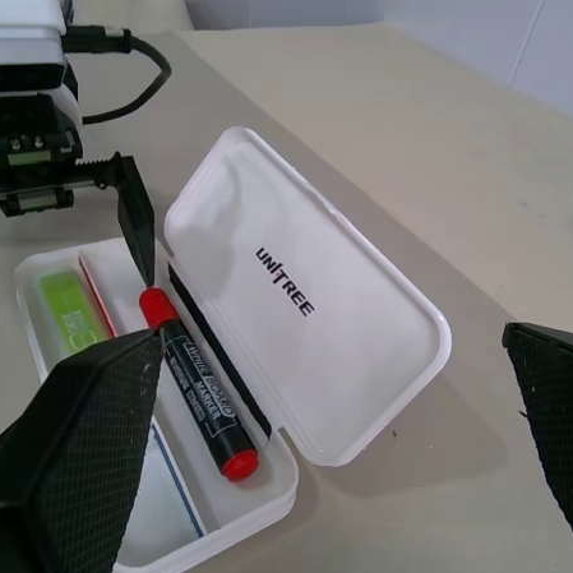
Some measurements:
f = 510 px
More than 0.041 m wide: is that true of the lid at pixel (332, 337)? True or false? true
